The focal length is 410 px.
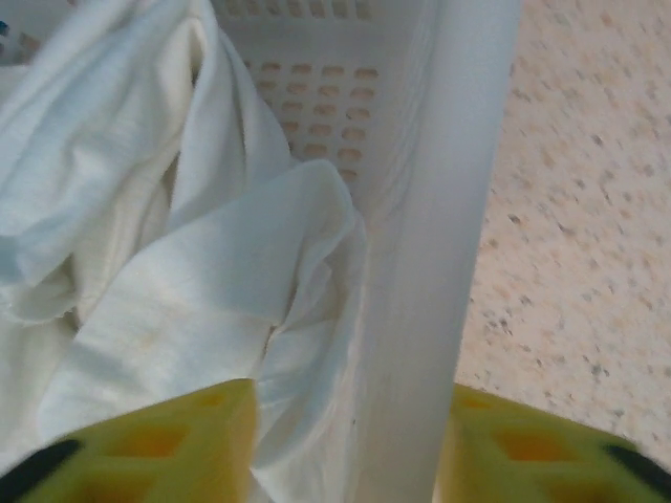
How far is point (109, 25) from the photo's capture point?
144 mm

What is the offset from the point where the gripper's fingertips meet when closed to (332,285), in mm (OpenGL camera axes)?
(-2, 20, -70)

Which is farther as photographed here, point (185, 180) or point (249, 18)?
point (249, 18)

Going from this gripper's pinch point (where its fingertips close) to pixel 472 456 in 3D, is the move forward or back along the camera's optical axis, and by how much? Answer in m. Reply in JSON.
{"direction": "back", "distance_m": 0.028}

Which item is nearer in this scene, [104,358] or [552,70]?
[104,358]

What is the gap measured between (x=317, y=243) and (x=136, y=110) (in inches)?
3.12

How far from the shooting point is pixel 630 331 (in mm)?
153

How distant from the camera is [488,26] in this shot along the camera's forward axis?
0.083m

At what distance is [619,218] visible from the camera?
0.157 metres

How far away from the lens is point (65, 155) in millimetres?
138

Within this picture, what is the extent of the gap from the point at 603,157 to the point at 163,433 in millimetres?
178

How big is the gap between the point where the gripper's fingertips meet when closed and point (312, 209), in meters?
0.077

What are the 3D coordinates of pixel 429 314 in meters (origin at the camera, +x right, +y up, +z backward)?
(0.018, -0.012, -0.079)

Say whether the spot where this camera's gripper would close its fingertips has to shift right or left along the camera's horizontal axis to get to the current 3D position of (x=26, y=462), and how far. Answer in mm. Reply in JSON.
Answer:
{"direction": "left", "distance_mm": 46}

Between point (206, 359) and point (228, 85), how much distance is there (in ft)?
0.326

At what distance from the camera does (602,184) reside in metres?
0.160

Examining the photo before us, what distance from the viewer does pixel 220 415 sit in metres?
0.074

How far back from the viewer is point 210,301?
0.136 m

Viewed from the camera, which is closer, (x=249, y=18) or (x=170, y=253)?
(x=170, y=253)

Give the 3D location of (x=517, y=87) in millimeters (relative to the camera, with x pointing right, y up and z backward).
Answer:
(77, 69, -172)

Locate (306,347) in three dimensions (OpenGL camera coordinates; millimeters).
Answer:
(-11, -36, -150)

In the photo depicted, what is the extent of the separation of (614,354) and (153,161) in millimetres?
189

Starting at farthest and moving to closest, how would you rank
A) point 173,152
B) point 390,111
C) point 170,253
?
point 390,111, point 173,152, point 170,253

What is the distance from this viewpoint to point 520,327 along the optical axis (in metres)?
0.163

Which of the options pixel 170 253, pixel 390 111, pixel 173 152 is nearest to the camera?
pixel 170 253

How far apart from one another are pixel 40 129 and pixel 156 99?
0.131ft

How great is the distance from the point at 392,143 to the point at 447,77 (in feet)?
0.321
